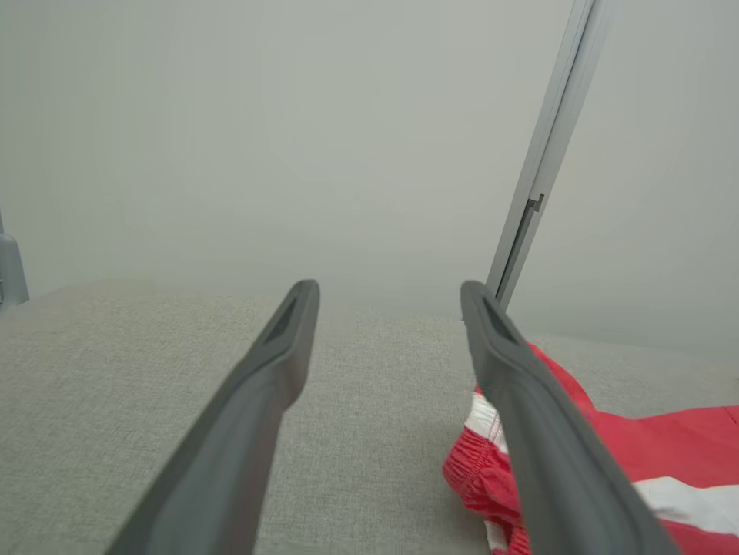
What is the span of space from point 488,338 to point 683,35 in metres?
0.816

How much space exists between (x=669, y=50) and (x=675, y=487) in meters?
0.708

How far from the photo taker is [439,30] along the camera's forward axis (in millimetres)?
596

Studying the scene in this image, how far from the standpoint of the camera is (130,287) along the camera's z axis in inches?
18.67

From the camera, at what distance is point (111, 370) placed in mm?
330

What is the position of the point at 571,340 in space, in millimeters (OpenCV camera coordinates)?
(272, 85, 490)

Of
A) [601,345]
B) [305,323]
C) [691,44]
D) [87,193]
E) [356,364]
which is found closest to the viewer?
[305,323]

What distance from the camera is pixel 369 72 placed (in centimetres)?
63.1

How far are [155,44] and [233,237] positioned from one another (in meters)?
0.350

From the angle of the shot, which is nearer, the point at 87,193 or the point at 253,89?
the point at 253,89

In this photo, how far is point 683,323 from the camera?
2.574 ft

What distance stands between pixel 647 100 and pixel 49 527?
900 millimetres

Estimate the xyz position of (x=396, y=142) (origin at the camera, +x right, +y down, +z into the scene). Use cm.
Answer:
(5.0, -24.5, 67.3)

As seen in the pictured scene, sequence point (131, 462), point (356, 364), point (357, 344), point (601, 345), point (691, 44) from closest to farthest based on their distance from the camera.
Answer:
point (131, 462), point (356, 364), point (357, 344), point (601, 345), point (691, 44)

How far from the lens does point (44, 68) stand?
2.179 ft

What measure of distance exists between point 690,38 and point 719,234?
0.386 meters

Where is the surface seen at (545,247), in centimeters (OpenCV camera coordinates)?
(35.8, -6.2, 74.0)

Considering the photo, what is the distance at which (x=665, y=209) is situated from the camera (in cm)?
68.6

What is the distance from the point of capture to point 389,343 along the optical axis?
1.368 ft

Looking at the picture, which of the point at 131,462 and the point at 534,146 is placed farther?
the point at 534,146

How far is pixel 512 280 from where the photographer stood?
0.778m

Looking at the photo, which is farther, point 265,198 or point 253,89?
point 265,198

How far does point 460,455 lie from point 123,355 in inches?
11.91
